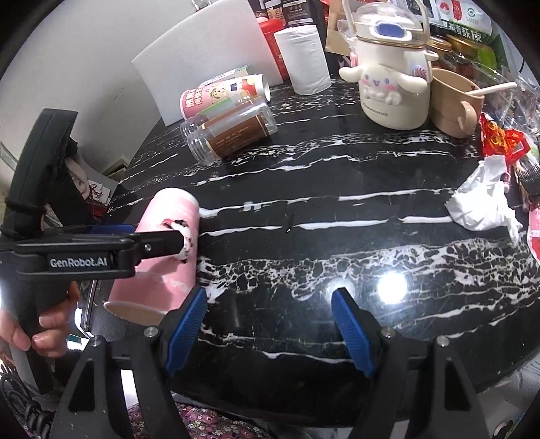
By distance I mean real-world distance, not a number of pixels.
The estimated distance from pixel x=354, y=151 to pixel x=357, y=182 is 0.049 m.
The photo places pixel x=257, y=335 at a depth of 0.163 m.
Looking through the camera, pixel x=257, y=67 is about 0.338 m away.
Pixel x=265, y=351 is at a depth of 0.154 m.
The depth at pixel x=354, y=151 is 0.217 m.
Of pixel x=357, y=182 and pixel x=157, y=283, the camera is closer to pixel x=157, y=283.
Pixel x=221, y=95 lies at roughly 0.308 m from the camera.
